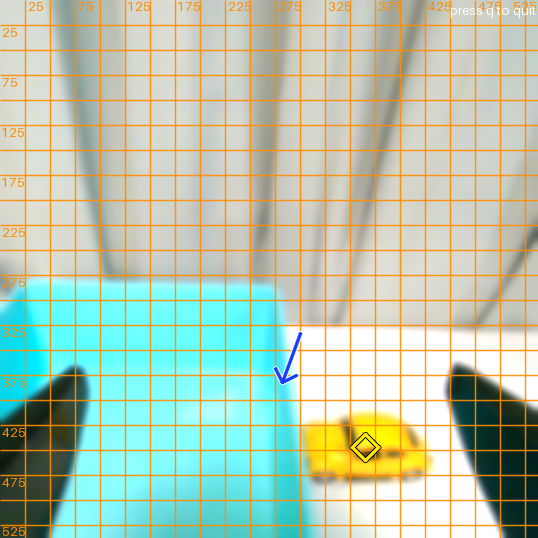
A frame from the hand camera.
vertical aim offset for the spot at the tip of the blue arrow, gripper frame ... down by 15.8 centimetres
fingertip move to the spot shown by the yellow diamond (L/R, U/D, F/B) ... right by 10.2 centimetres, down by 21.4 centimetres, forward by 15.0 centimetres
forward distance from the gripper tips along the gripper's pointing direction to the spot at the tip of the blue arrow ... 16.3 centimetres
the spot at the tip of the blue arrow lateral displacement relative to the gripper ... right by 3.6 centimetres
